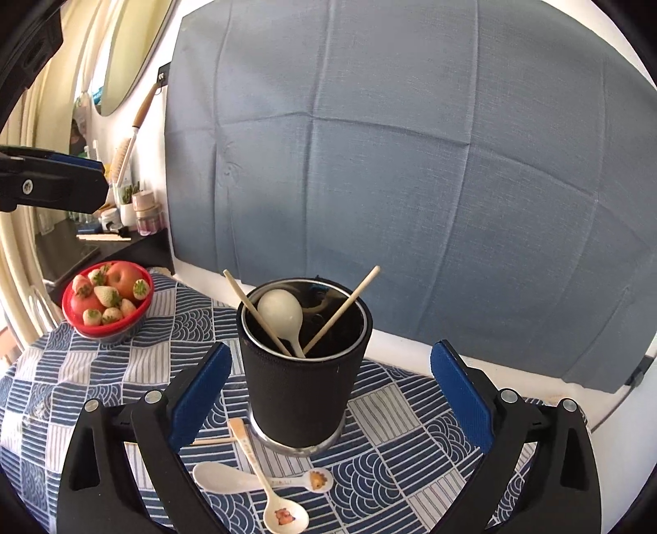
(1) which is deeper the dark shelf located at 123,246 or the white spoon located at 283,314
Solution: dark shelf
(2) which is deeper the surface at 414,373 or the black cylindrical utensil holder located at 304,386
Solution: surface at 414,373
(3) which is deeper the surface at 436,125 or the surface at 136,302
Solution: surface at 136,302
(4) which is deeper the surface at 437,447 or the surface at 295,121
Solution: surface at 295,121
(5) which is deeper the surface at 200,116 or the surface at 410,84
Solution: surface at 200,116
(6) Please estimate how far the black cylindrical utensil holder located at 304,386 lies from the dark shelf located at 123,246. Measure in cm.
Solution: 53.3
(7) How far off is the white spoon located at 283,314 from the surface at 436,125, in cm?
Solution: 27.2
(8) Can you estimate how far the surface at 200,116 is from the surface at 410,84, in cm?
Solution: 36.5
